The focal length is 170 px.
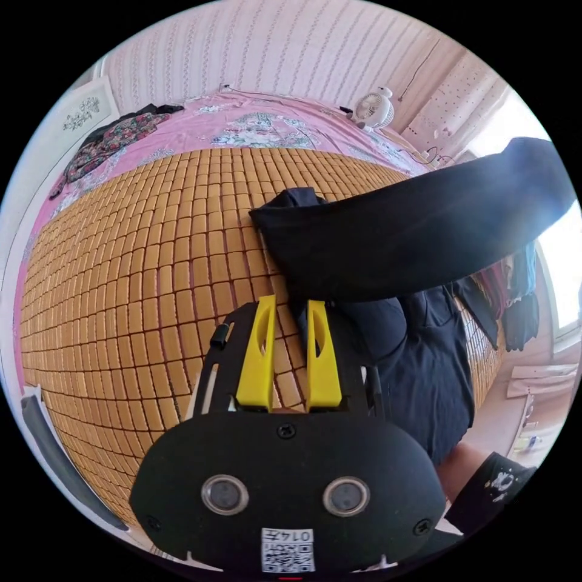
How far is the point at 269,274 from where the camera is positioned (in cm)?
23.4

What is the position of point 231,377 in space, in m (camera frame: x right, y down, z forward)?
(-0.027, 0.035, 0.067)

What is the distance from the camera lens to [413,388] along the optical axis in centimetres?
22.7

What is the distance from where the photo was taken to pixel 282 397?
0.613 ft

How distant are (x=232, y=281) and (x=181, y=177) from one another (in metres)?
0.28

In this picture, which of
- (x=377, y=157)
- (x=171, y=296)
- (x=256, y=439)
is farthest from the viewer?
(x=377, y=157)

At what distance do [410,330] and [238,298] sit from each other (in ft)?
0.97

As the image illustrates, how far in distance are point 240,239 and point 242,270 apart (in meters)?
0.05

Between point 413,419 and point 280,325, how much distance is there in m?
0.29

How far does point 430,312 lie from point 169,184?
58.9 cm

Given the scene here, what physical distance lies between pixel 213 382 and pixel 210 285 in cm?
17.1

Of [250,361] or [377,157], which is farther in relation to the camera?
[377,157]

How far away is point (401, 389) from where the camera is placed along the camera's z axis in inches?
8.76

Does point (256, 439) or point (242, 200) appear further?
point (242, 200)

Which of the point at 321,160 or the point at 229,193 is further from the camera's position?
the point at 321,160

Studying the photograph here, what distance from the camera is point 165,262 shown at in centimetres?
20.3

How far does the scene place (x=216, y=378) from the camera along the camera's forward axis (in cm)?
6.6

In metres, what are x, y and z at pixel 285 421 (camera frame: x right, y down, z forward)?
(-0.002, 0.042, 0.048)

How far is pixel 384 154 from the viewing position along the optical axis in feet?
1.89

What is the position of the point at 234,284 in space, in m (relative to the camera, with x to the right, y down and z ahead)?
(-0.077, -0.016, 0.218)

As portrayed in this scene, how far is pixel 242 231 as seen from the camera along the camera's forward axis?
9.72 inches

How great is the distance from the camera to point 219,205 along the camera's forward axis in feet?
0.83

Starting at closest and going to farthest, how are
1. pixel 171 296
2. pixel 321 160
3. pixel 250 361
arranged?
pixel 250 361 → pixel 171 296 → pixel 321 160
